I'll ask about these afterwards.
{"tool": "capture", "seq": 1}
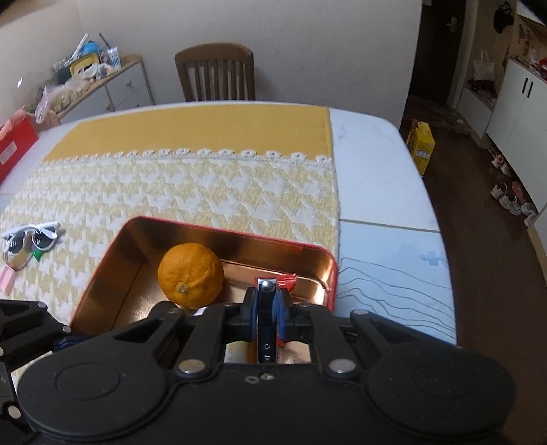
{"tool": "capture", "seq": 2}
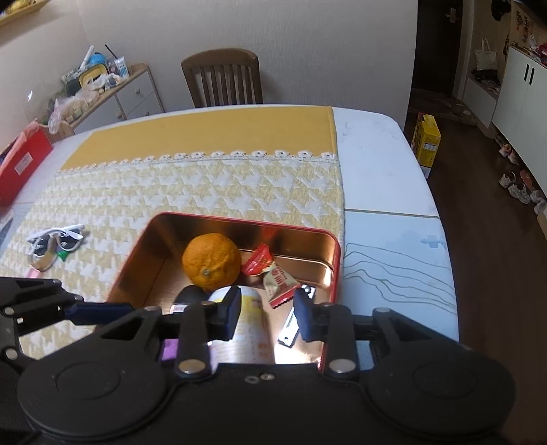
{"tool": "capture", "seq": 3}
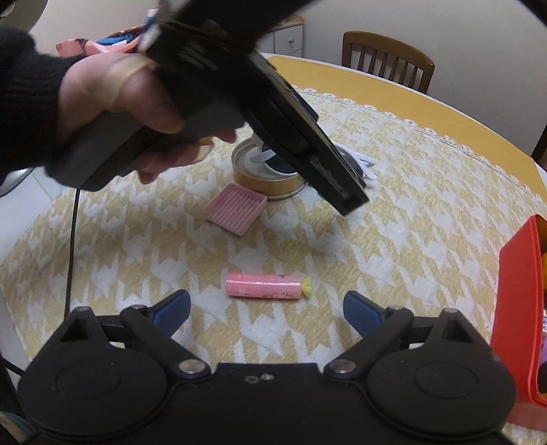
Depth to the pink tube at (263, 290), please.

17.3 centimeters

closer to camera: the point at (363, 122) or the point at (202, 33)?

the point at (202, 33)

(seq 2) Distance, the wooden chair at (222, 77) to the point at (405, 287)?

116.5 centimeters

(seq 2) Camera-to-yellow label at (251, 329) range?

17.8 centimeters

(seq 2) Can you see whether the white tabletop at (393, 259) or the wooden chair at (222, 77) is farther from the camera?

the wooden chair

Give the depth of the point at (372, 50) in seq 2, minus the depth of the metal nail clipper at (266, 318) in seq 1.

70.8 centimeters

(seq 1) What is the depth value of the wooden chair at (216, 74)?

97.8 centimeters

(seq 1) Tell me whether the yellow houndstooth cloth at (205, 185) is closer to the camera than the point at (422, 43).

yes

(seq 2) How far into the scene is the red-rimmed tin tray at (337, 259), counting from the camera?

18.7 centimeters

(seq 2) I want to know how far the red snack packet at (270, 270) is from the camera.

22.3 centimeters

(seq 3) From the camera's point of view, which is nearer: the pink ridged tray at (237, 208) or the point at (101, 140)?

the point at (101, 140)

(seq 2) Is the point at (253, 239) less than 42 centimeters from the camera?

yes

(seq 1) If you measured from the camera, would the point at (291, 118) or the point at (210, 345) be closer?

the point at (210, 345)

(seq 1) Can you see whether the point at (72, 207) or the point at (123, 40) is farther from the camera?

the point at (123, 40)

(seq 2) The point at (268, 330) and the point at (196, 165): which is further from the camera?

the point at (196, 165)

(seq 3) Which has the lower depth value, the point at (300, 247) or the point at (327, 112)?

the point at (300, 247)

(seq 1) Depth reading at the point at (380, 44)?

77.3 centimeters

